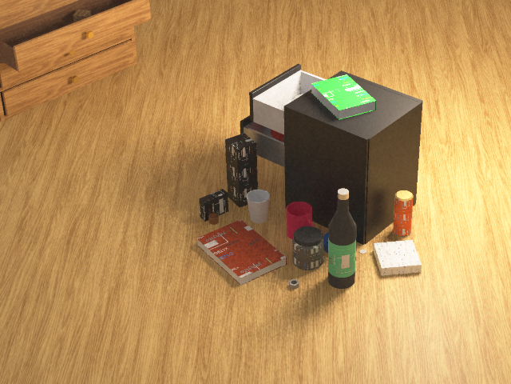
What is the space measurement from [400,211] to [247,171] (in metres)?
0.482

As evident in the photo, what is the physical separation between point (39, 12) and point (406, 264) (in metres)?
1.581

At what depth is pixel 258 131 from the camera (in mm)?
3455

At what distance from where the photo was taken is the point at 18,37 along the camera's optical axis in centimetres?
384.5

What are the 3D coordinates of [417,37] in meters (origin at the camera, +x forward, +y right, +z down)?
(4.328, 0.631, -0.603)

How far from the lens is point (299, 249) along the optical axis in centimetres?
310.8

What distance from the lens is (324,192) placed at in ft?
10.664

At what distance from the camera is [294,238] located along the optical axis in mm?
3119

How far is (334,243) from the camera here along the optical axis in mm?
2998

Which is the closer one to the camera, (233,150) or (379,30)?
(233,150)

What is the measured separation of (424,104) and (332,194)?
2.712ft

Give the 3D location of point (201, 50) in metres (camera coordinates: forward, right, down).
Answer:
(4.289, -0.208, -0.548)

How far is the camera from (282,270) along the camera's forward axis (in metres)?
3.152

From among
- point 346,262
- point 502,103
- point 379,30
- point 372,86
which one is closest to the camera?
point 346,262

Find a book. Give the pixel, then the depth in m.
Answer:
[241, 251], 3.188 m

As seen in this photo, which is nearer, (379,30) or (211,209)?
(211,209)

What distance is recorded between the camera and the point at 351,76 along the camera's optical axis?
10.939ft

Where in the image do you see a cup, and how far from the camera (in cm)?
(258,205), 329.3 cm

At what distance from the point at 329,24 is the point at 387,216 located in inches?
54.16
